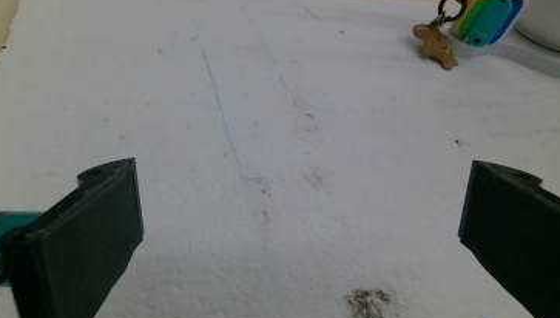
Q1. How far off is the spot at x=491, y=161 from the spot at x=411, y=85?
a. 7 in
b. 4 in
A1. b. 4 in

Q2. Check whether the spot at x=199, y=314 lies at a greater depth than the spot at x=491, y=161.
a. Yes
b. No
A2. b. No

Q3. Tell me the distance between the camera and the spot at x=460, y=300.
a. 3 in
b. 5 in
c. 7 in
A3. c. 7 in

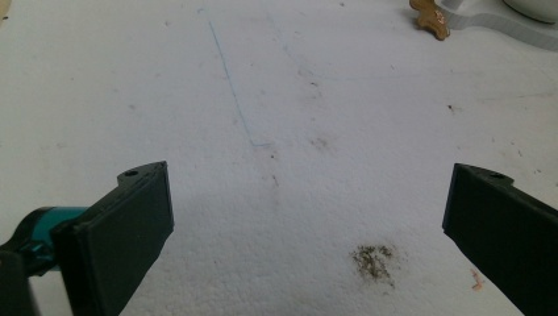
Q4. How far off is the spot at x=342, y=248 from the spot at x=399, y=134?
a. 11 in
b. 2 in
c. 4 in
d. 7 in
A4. c. 4 in

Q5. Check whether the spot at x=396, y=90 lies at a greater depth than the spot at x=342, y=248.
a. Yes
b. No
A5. a. Yes

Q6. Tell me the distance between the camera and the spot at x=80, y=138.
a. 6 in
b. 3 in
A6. a. 6 in

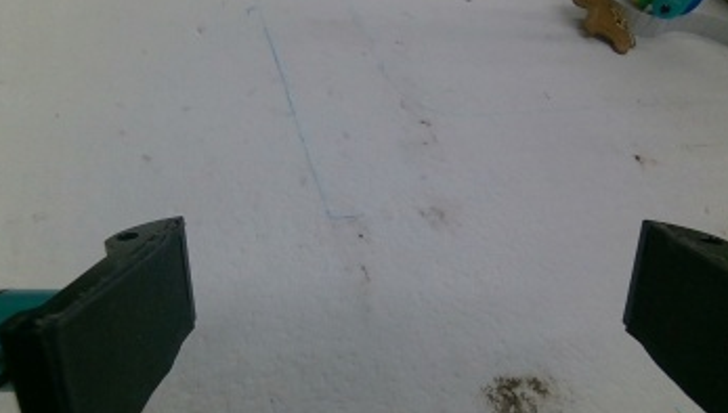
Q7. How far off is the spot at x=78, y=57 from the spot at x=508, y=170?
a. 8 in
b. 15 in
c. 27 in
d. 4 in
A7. a. 8 in

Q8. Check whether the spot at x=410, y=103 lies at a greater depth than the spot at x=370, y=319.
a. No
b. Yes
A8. b. Yes

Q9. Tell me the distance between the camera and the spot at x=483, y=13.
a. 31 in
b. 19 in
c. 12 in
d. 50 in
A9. c. 12 in

